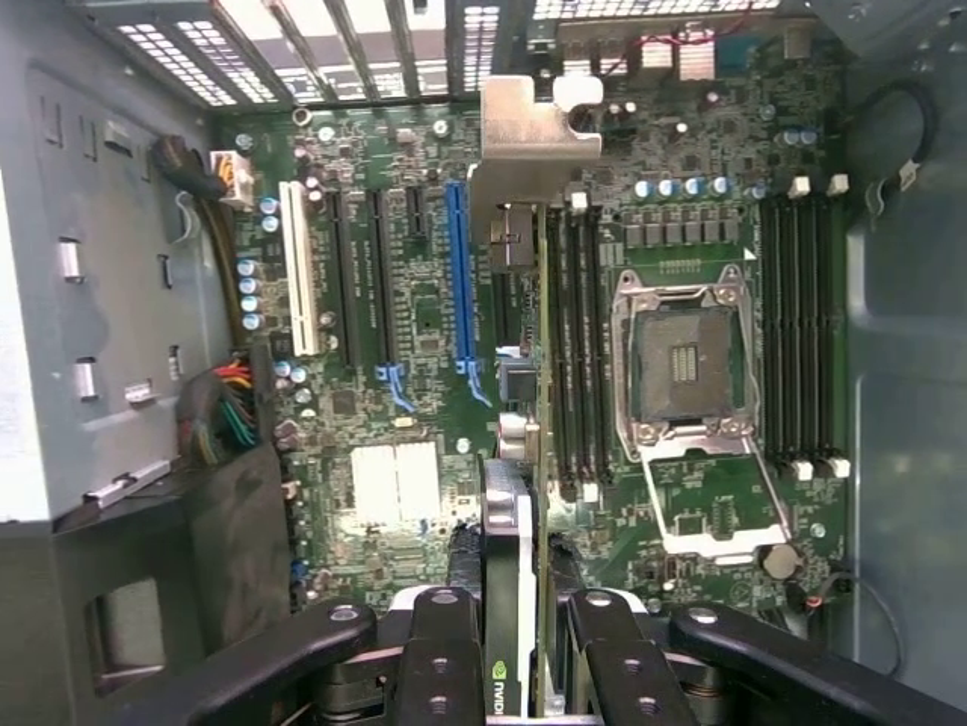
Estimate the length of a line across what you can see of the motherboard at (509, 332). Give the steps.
Real size ≈ 31.4 cm
Opposite edges: (253, 339), (842, 325)
Size in the image = sqrt((842 - 253)^2 + (339 - 325)^2) = 589 px
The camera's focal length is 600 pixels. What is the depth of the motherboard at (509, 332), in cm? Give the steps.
Depth = focal length * real size / size in the image = 600 * 31.4 / 589 = 32.0 cm
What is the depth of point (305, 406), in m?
0.31
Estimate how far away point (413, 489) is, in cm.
31.5
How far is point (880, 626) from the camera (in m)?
0.31
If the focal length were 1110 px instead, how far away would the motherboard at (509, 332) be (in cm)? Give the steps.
Depth = focal length * real size / size in the image = 1110 * 31.4 / 589 = 59.2 cm
